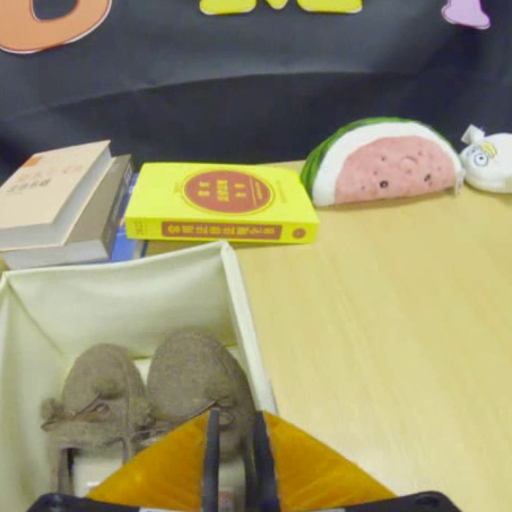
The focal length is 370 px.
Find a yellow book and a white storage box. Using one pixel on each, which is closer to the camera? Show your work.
Yellow book: at (199, 201), depth ≈ 50.3 cm
White storage box: at (69, 309), depth ≈ 27.8 cm
Comparison: 27.8 < 50.3
Closer to the camera: white storage box
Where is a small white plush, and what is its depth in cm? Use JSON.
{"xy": [505, 170], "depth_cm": 56.2}
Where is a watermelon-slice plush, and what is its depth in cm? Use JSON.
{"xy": [385, 158], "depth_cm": 53.8}
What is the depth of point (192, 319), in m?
0.298
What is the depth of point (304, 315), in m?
0.417
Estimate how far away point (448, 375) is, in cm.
32.6
